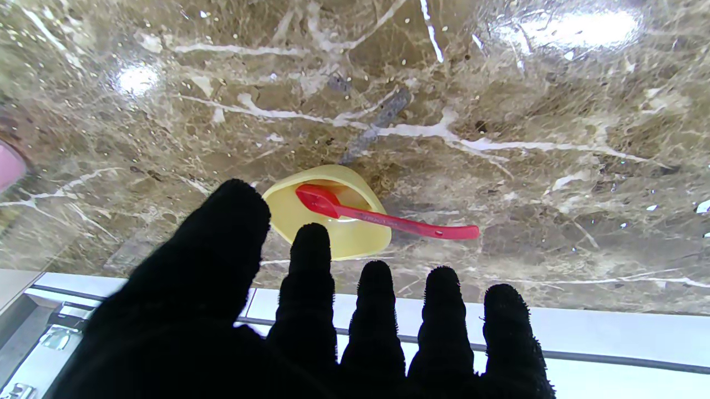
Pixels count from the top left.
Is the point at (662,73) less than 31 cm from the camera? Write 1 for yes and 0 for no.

1

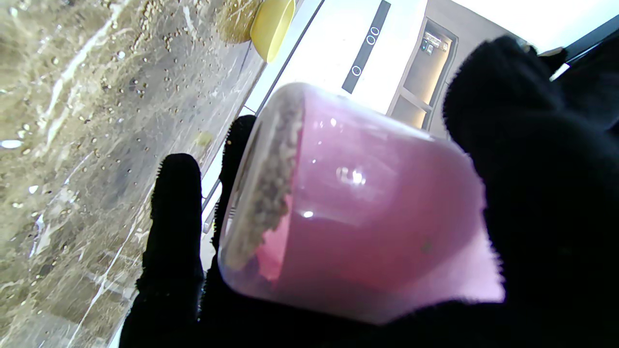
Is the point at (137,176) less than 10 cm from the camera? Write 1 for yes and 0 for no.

0

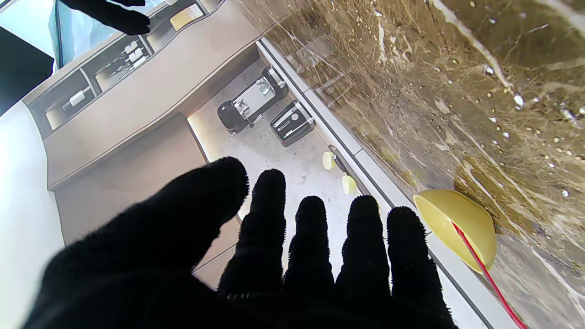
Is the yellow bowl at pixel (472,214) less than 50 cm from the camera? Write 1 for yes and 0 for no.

1

